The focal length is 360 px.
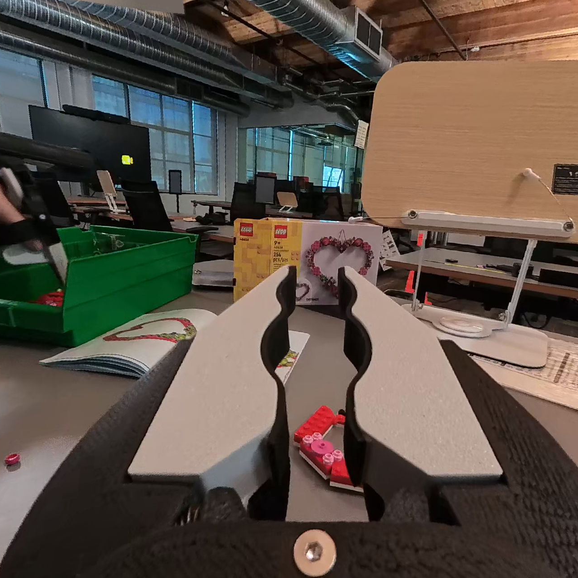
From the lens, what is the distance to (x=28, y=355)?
41.3 centimetres

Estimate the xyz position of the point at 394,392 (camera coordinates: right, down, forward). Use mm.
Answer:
(23, 23, 77)

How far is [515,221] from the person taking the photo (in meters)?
0.443

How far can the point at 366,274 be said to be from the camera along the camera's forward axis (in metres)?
0.626

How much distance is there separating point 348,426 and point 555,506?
37mm

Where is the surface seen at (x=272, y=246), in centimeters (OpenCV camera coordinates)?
(-2.4, -6.8, 58.8)

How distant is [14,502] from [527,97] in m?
0.661

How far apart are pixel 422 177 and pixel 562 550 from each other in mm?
515

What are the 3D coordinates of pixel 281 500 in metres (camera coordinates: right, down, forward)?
(-0.004, 0.133, 0.224)

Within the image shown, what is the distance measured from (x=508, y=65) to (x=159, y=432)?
0.614 m

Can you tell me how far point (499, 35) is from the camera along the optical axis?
185.16 inches

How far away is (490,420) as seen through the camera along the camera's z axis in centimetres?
6.9

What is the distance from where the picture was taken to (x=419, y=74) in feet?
1.681

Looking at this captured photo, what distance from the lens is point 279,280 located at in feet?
0.404

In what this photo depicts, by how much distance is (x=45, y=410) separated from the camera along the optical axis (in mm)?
315

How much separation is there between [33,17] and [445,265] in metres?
5.641

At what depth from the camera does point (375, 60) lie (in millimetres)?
4507

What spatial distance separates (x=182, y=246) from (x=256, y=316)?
54.1 cm
